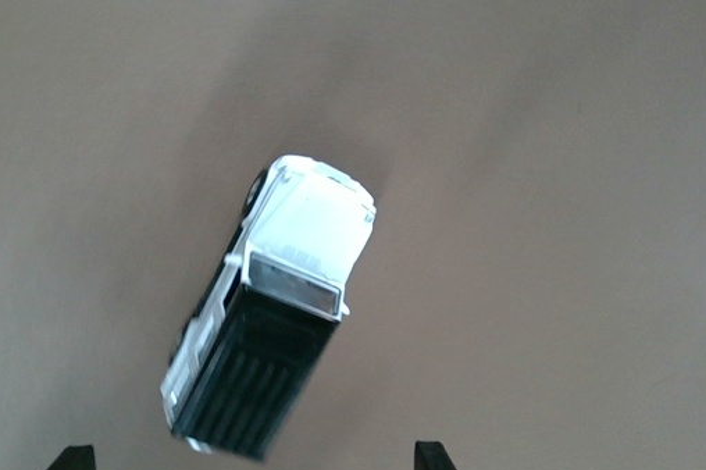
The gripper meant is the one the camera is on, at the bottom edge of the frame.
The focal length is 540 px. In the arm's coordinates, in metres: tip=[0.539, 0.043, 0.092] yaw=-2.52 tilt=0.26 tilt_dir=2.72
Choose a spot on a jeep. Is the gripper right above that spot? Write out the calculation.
Jeep: at (267, 314)
Going straight down, the gripper lands at: (247, 367)
Offset right in the image: about 0.009 m
Offset up in the image: about 0.022 m
Image right, in the arm's axes = (cos(yaw), sin(yaw)) = (cos(-2.52), sin(-2.52)) = (-0.813, -0.582)
Image up, in the arm's axes = (-sin(yaw), cos(yaw)) = (0.582, -0.813)
Move = offset right * image right + offset up * image up = 0.009 * (-0.813, -0.582) + 0.022 * (0.582, -0.813) = (0.005, -0.023) m
New position = tip + move = (0.539, 0.043) + (0.005, -0.023) = (0.544, 0.020) m
Length of the move = sqrt(0.005^2 + (-0.023)^2) = 0.024 m
Lined up (within 0.02 m)? 0.024 >= 0.02, so no
